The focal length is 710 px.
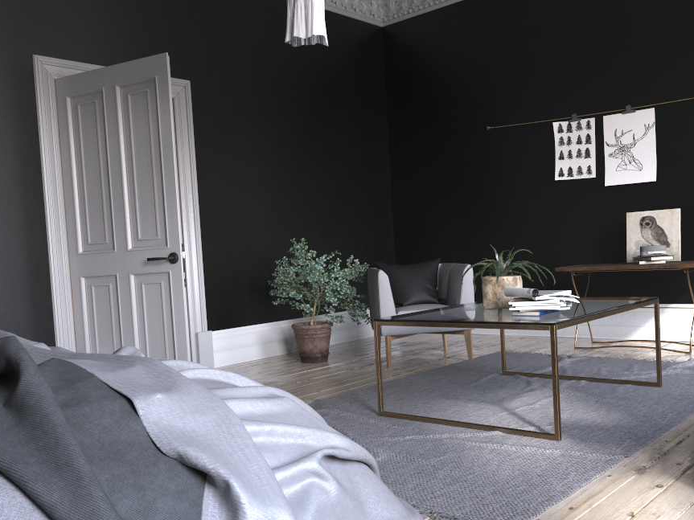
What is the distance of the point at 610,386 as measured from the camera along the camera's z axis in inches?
178

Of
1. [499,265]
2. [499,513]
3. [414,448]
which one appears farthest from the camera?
[499,265]

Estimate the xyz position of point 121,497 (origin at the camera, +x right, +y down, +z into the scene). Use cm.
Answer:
(-40, 43, 125)

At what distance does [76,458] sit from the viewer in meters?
1.23

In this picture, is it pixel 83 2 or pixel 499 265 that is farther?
pixel 83 2

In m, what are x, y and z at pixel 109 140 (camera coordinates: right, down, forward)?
(-1.70, -0.86, 5.11)

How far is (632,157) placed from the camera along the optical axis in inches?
258

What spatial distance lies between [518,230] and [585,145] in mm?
1049

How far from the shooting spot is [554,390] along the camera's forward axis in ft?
11.0

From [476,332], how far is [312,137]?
2692 mm

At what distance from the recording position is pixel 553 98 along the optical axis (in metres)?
7.03

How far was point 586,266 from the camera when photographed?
6.17 m

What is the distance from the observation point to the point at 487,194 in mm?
7543

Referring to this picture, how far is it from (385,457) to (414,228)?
515 centimetres

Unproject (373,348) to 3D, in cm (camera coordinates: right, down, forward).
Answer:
(26, 87, 699)

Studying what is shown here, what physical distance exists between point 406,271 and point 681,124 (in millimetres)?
2687

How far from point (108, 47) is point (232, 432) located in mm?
4964

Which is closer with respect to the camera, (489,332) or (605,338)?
(605,338)

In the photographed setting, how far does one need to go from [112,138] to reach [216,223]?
1511mm

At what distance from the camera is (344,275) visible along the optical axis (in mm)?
6175

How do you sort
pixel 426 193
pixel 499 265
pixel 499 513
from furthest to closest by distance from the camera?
pixel 426 193
pixel 499 265
pixel 499 513

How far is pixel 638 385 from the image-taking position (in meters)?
4.52

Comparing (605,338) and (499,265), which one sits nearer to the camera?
(499,265)
